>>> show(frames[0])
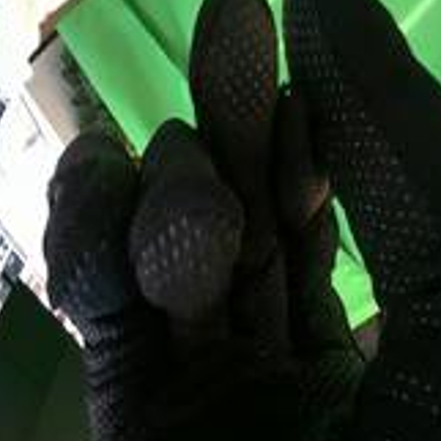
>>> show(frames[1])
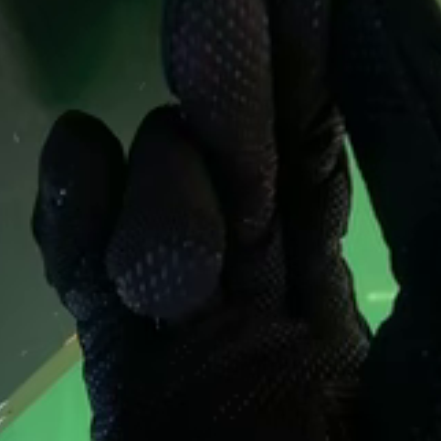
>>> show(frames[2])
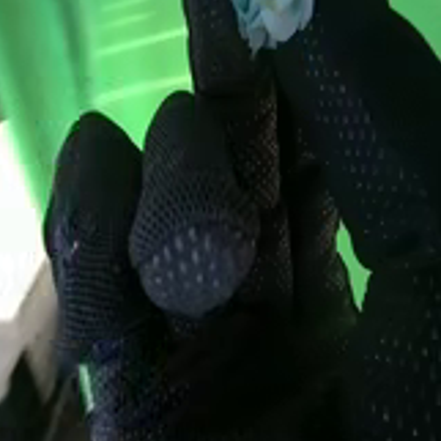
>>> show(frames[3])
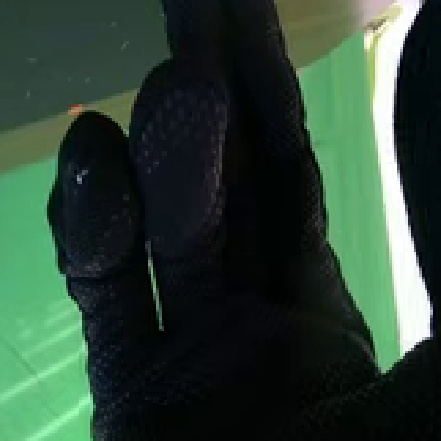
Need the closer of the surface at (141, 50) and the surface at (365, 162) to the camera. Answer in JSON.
{"answer": "surface at (141, 50)"}
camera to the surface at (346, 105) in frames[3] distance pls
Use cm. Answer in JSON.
{"answer_cm": 104.3}
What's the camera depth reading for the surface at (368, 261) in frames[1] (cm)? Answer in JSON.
{"answer_cm": 86.9}
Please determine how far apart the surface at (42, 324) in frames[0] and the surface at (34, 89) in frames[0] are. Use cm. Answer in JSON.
{"answer_cm": 248.6}
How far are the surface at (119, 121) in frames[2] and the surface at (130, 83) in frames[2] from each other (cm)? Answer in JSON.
{"answer_cm": 7.1}
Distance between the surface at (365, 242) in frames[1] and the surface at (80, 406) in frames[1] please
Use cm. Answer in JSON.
{"answer_cm": 82.8}
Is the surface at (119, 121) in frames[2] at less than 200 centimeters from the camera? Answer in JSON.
{"answer": true}
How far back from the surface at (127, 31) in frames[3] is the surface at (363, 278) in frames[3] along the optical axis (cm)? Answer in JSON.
{"answer_cm": 81.9}
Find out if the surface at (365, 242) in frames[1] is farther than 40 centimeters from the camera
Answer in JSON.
{"answer": true}
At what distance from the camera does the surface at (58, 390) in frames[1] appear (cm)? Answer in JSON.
{"answer_cm": 84.3}
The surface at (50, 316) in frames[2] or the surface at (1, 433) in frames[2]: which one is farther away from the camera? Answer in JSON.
{"answer": "surface at (50, 316) in frames[2]"}
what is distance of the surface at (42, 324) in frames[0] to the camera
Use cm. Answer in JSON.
{"answer_cm": 75.4}
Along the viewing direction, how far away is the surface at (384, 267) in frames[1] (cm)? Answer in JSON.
{"answer_cm": 86.8}
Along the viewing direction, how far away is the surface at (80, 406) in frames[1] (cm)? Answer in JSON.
{"answer_cm": 84.1}
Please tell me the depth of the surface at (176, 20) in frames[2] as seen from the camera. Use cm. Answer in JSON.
{"answer_cm": 77.3}
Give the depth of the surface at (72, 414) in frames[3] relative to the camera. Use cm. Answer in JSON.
{"answer_cm": 76.0}
